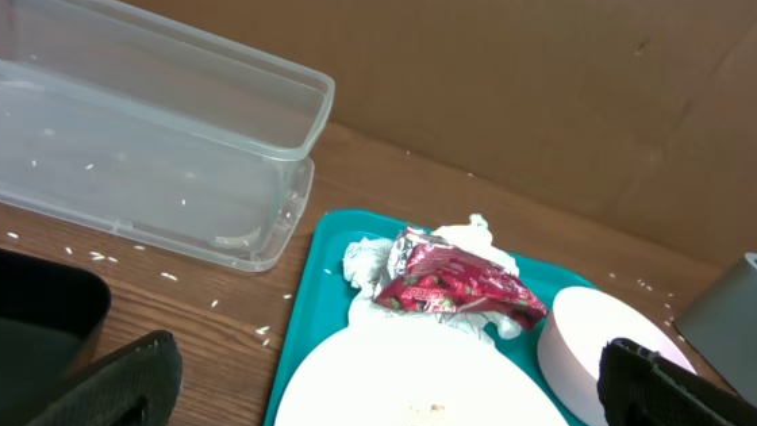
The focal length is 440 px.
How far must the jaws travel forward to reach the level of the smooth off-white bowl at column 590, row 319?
approx. 19.0 centimetres

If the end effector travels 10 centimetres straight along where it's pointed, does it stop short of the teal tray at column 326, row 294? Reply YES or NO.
YES

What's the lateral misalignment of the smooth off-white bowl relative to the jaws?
right by 15.1 centimetres

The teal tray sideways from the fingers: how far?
left by 5.0 centimetres

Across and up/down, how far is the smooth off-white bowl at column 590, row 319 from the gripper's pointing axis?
right by 15.1 centimetres, down by 15.7 centimetres

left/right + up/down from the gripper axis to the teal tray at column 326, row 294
left by 5.0 centimetres, down by 13.7 centimetres

